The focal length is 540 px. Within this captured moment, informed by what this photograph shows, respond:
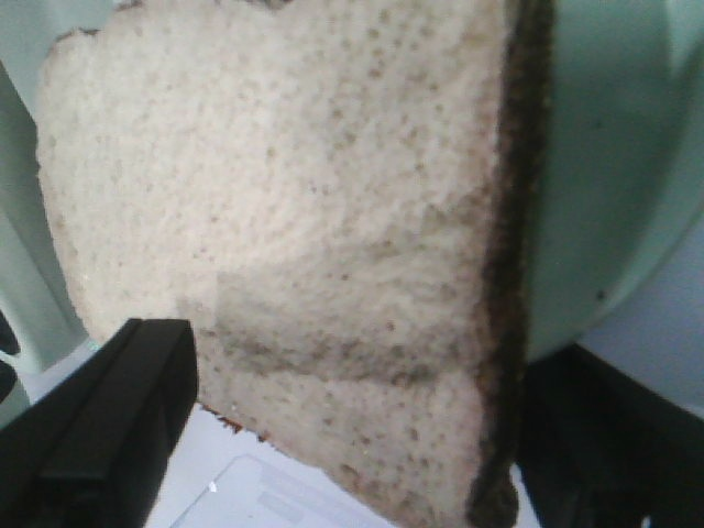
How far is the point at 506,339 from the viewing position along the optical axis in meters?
0.088

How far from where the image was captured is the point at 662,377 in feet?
0.358

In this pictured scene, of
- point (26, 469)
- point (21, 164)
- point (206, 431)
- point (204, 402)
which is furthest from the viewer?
point (206, 431)

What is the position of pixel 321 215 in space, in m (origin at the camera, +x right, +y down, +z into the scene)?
(-0.006, -0.004, 0.098)

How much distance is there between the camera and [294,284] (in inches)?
4.15

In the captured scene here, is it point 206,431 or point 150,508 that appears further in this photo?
point 206,431

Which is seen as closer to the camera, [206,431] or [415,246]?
[415,246]

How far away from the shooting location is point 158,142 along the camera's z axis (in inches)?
4.75

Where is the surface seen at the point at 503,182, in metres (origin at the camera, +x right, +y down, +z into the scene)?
(0.023, -0.009, 0.083)

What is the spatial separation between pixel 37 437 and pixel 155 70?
2.97 inches

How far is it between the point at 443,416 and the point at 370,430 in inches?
0.70

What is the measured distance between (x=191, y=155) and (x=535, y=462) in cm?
8.9

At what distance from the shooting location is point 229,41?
0.103 m

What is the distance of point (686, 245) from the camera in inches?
3.69

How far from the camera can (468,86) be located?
8.1 cm

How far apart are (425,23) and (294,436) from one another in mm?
88

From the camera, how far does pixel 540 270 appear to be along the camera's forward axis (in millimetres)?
96

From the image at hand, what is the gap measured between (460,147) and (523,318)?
3.0 cm

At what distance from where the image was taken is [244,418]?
0.429 feet

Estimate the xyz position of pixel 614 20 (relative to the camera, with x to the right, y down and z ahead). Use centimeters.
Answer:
(3.8, -3.2, 7.9)

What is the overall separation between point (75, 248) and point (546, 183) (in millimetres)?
127

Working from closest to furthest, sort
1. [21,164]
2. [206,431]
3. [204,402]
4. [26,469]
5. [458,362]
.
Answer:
[26,469] < [458,362] < [204,402] < [21,164] < [206,431]

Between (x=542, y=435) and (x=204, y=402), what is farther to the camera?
(x=204, y=402)
